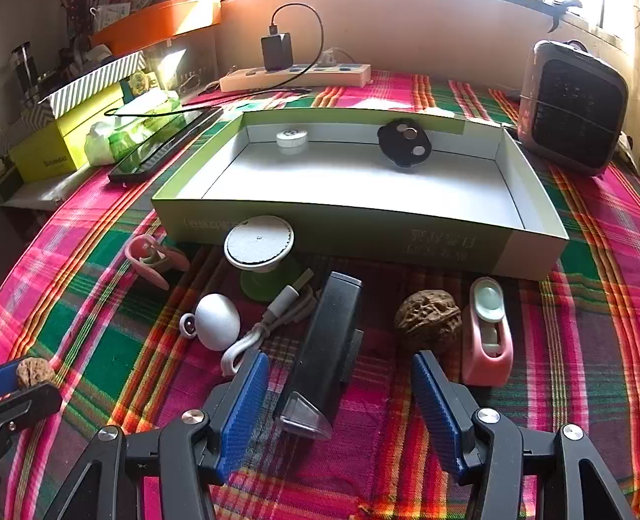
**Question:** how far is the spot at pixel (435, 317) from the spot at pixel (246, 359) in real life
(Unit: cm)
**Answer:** 7.6 centimetres

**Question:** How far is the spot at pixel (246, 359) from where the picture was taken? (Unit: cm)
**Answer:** 10.7 centimetres

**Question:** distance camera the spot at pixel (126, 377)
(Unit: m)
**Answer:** 0.129 metres

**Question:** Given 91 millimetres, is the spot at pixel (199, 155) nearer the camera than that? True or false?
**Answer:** false

